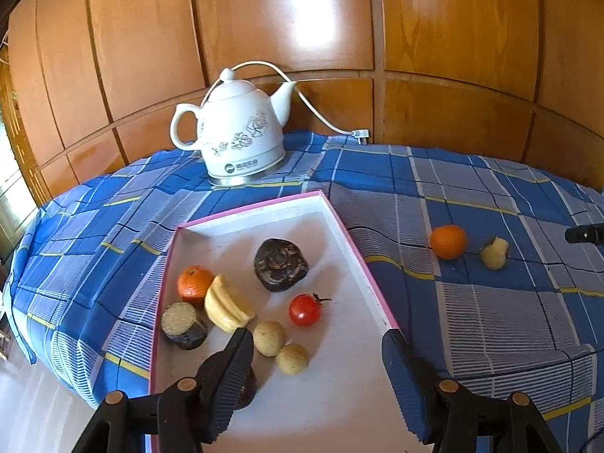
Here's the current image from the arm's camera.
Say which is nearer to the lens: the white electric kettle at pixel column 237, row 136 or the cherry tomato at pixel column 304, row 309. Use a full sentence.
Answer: Comparing the white electric kettle at pixel column 237, row 136 and the cherry tomato at pixel column 304, row 309, the smaller distance from the camera belongs to the cherry tomato.
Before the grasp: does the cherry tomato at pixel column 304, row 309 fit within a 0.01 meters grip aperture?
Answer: no
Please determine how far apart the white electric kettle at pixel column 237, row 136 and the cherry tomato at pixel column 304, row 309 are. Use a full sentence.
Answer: The vector from the white electric kettle at pixel column 237, row 136 to the cherry tomato at pixel column 304, row 309 has a length of 0.30 meters.
